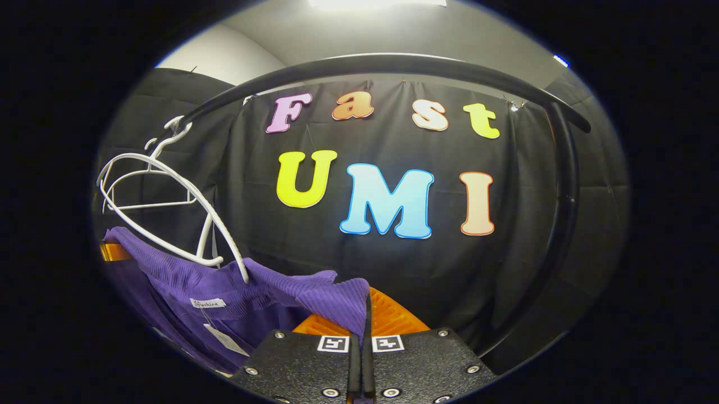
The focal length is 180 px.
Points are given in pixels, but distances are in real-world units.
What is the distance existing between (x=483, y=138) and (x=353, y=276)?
93.8cm

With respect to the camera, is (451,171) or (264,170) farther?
(264,170)

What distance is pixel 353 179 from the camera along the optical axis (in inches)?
29.21

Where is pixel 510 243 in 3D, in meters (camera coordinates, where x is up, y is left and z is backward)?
(-0.184, -0.649, -0.568)

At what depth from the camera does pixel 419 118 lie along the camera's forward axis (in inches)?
29.35

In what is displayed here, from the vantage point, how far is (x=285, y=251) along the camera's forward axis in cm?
74.6

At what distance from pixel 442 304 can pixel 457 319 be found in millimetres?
176

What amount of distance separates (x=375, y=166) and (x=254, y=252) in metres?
0.762

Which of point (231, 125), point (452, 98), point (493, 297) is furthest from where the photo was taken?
point (231, 125)

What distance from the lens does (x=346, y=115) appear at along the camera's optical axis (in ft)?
2.687

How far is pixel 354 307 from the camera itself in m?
0.098

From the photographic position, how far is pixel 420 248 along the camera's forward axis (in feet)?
2.166

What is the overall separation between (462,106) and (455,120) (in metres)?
0.147

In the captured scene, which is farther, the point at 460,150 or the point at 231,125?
the point at 231,125

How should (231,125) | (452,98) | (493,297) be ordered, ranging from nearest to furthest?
(493,297) → (452,98) → (231,125)

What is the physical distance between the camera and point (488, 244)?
61.8 cm

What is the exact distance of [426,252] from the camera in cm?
65.6

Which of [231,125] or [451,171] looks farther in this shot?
[231,125]

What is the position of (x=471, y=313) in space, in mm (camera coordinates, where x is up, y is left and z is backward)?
(-601, -546, -617)

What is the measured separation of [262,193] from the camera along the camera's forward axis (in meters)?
0.826

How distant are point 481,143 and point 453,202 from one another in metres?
0.377

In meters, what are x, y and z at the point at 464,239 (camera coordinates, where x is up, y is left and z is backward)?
(-0.152, -0.422, -0.638)

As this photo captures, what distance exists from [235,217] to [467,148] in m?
1.264
